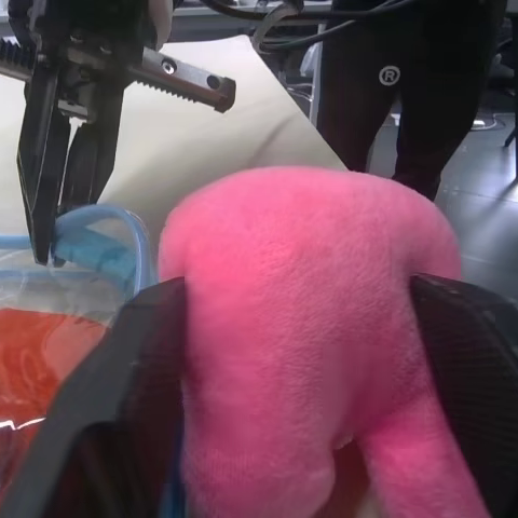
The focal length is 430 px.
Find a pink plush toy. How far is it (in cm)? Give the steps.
Position in the image: (298, 258)
Edges: (298, 167), (334, 481)
Span in the image = √((334 − 298)² + (481 − 167)²) = 316 px
Actual span ≈ 6.6 cm
Distance from the camera = focal length × actual span ÷ span in the image = 430 × 6.6 ÷ 316 = 9.0 cm
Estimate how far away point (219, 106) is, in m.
0.189
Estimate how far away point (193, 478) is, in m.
0.085
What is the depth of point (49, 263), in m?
0.171
